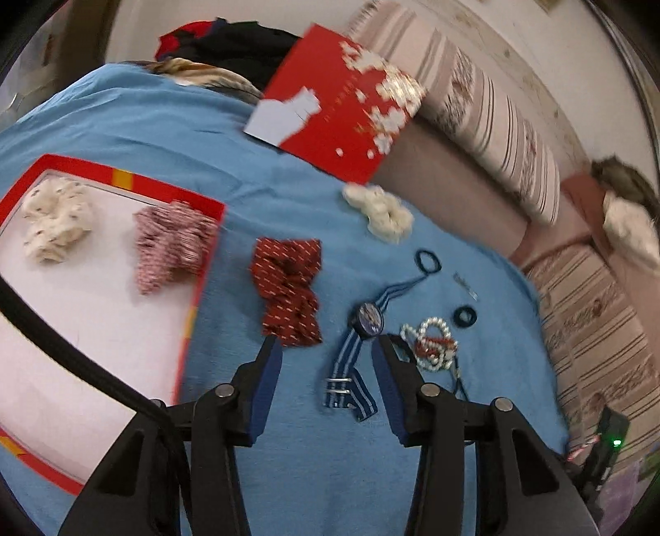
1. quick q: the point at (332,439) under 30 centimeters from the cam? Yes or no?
Yes.
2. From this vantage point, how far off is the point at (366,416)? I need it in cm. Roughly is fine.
Approx. 20 centimeters.
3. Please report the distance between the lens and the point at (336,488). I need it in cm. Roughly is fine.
Approx. 15 centimeters.
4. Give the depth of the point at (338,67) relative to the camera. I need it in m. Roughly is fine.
Approx. 0.31 meters.
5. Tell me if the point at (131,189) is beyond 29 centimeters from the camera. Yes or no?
No.
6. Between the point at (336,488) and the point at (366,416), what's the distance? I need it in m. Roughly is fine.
Approx. 0.07 meters.
